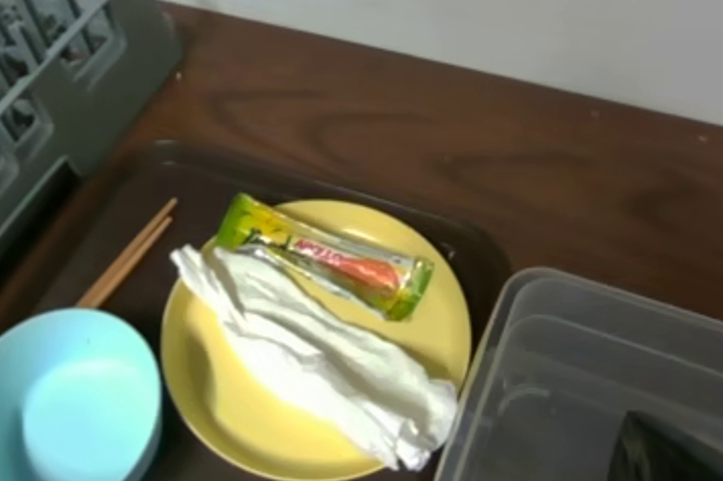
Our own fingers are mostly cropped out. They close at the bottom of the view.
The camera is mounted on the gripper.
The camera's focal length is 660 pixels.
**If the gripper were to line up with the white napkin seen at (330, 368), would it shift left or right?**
Should be right.

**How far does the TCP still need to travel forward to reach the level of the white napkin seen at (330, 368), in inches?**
Around 9.2 in forward.

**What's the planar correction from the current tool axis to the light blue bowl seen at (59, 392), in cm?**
The alignment correction needed for the light blue bowl seen at (59, 392) in gripper coordinates is 13.7 cm left and 19.4 cm down.

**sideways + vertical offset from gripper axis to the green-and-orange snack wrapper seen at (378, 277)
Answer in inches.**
In the gripper's frame, pointing the fingers straight at the green-and-orange snack wrapper seen at (378, 277) calls for a shift of 2.5 in right and 5.2 in down.

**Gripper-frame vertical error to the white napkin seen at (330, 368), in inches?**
For the arm to point straight at the white napkin seen at (330, 368), its up/down shift in the gripper's own frame is 6.1 in down.

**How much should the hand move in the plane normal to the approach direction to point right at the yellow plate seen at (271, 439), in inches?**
The sideways and vertical offset from the gripper's axis to the yellow plate seen at (271, 439) is 0.2 in left and 7.7 in down.

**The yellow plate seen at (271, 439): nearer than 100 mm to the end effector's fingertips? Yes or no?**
No.

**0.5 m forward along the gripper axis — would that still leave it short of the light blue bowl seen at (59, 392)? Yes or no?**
No.

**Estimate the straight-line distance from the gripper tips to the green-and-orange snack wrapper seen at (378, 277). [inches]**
Roughly 13.1 in.

